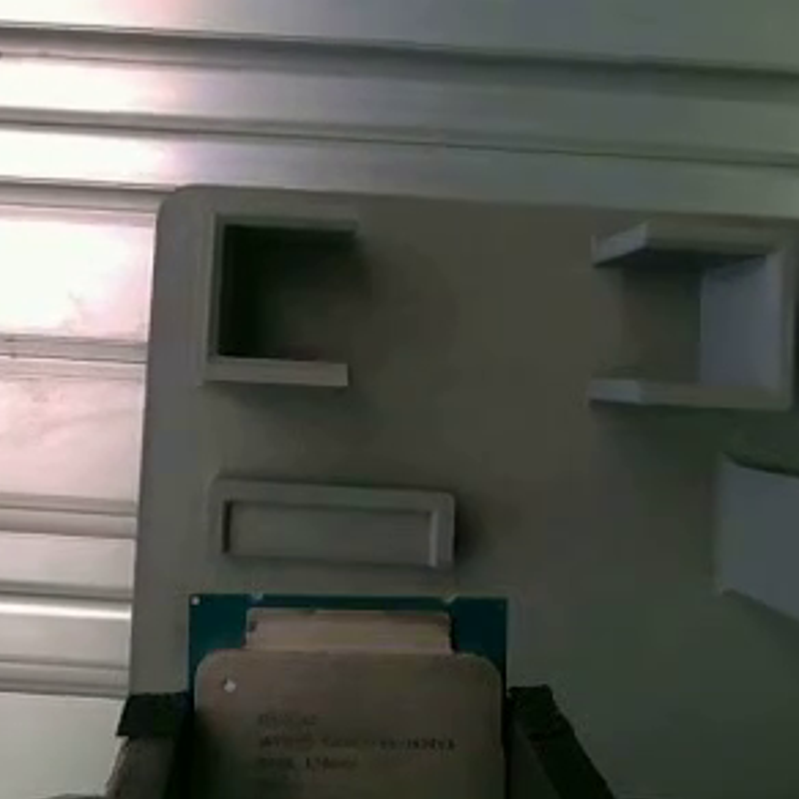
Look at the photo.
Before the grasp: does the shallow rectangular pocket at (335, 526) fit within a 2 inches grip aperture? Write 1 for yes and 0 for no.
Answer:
1
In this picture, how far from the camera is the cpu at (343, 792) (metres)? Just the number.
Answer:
0.15
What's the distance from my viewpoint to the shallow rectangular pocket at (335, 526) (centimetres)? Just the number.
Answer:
26
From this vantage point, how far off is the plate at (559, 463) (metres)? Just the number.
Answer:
0.26
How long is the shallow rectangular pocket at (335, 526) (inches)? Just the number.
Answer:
2
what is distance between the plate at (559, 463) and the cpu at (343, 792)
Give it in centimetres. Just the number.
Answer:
13
